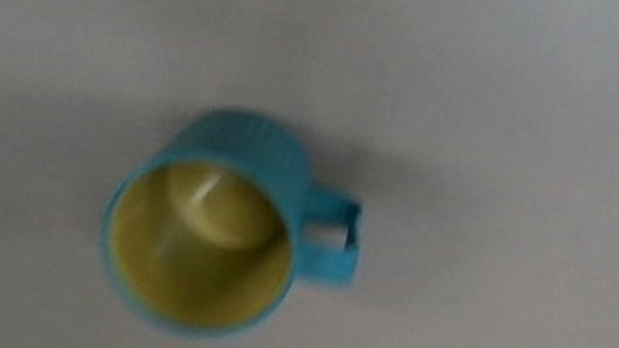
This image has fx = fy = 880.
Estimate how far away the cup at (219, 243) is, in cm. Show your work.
True size ≈ 10.7 cm
Edges: (143, 311), (310, 164)
Apparent size = √((310 − 143)² + (311 − 164)²) = 222 px
Distance = focal length × true size / apparent size = 880 × 10.7 / 222 = 42.4 cm
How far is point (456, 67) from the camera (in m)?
0.434
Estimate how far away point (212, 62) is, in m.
0.440
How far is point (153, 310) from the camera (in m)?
0.382
